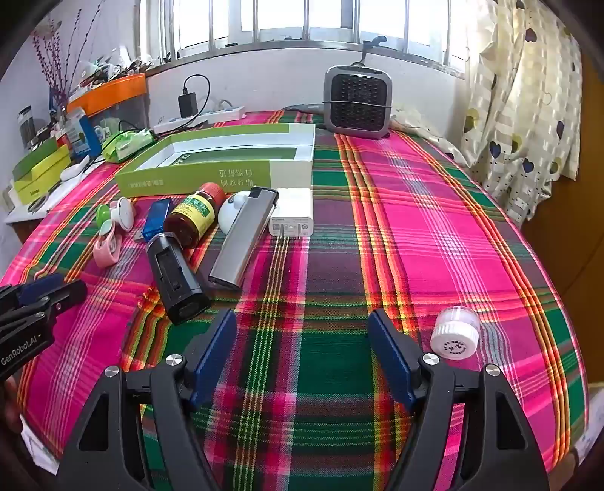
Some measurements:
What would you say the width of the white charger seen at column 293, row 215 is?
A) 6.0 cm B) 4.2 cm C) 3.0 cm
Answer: C
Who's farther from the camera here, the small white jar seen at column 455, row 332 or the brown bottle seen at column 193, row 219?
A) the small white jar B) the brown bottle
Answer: B
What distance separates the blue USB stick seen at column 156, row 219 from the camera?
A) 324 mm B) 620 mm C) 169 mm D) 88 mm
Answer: C
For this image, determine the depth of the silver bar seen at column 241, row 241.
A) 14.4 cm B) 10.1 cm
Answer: A
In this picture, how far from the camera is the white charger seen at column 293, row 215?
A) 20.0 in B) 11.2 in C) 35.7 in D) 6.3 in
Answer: D
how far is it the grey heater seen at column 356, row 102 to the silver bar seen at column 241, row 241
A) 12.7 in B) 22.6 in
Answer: A
